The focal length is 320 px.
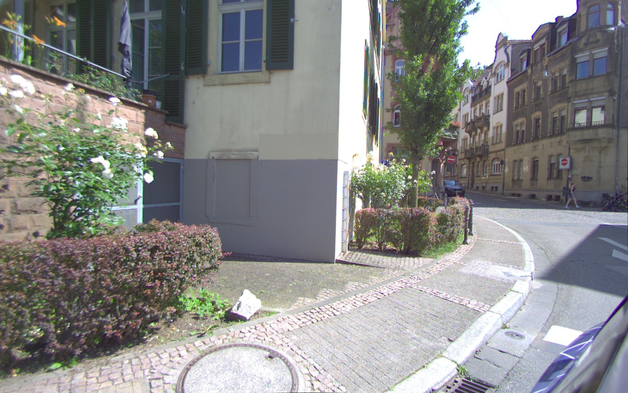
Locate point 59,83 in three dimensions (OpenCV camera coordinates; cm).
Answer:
(-303, -128, 394)

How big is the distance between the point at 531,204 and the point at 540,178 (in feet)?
26.7

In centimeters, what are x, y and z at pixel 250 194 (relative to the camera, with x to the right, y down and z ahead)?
(-108, 3, 593)

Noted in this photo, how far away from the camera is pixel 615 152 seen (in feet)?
74.4

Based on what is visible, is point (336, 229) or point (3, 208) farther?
point (336, 229)

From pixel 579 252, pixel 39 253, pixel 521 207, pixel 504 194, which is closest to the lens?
pixel 39 253

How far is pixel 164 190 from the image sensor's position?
621 cm

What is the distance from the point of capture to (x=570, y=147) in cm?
2499

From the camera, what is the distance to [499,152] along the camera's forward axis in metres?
36.2

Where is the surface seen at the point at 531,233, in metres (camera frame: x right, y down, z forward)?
(7.19, 1.28, 10.53)

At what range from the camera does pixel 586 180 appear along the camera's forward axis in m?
23.5

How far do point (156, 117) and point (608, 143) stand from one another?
94.2ft

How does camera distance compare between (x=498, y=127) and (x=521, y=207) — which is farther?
(x=498, y=127)

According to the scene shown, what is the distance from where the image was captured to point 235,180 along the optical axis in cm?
599

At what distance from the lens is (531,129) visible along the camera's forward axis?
99.7 feet

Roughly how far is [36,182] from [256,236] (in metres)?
3.63

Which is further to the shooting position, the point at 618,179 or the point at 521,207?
the point at 618,179

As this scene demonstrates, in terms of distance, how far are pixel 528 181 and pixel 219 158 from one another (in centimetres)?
3310

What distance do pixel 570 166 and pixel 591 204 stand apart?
121 inches

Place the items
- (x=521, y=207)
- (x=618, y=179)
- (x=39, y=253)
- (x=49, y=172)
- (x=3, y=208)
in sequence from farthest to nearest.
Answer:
1. (x=618, y=179)
2. (x=521, y=207)
3. (x=39, y=253)
4. (x=3, y=208)
5. (x=49, y=172)

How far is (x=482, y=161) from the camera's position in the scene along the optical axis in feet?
135

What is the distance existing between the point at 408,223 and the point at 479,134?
41.7m

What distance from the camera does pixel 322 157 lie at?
5619mm
